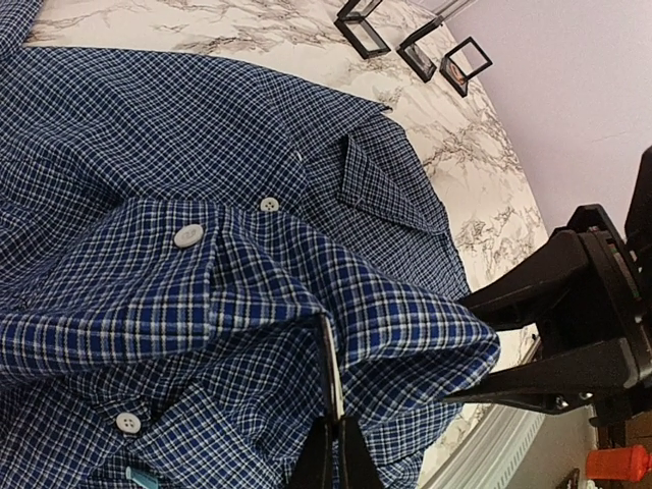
The point at x=506, y=266 appears at a camera distance of 18.7 in.
The point at x=49, y=328 appears at a camera distance of 3.4 in.
The point at x=113, y=285 appears at a camera distance of 4.2 in.
The point at x=399, y=233 appears at a camera distance of 13.0 in.
The point at x=72, y=470 appears at a camera distance of 4.6 in.
